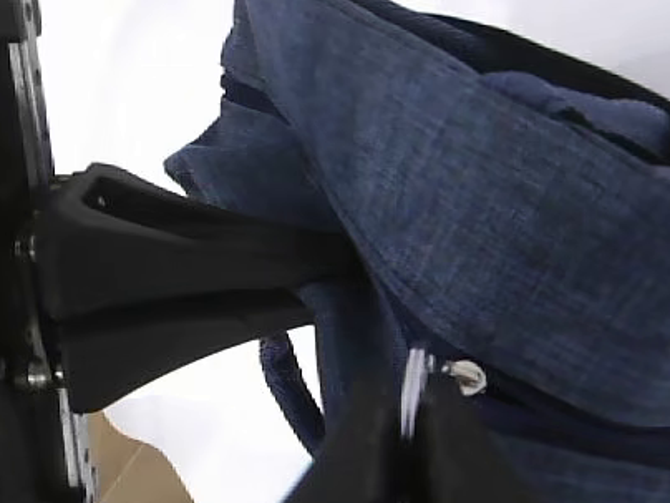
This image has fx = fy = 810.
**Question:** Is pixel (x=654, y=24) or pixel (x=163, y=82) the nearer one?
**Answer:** Pixel (x=654, y=24)

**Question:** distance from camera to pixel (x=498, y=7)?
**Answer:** Approx. 42.3 cm

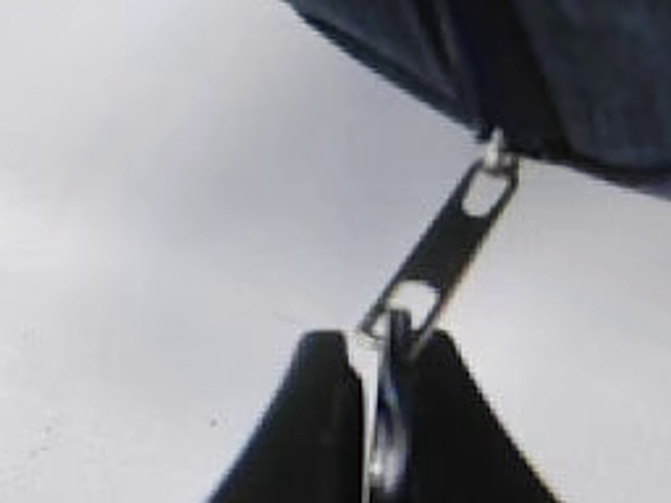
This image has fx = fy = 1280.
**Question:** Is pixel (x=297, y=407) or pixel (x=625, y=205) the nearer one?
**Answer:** Pixel (x=297, y=407)

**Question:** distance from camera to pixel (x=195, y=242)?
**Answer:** Approx. 24.0 cm

